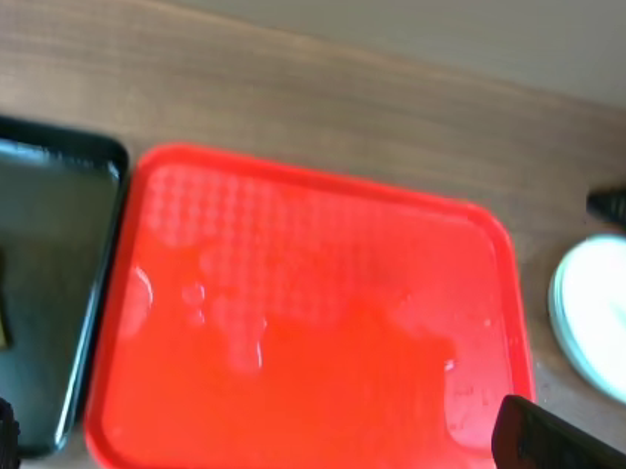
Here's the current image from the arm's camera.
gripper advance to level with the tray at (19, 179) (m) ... 0.340
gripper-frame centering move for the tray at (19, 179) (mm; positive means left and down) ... (210, 57)
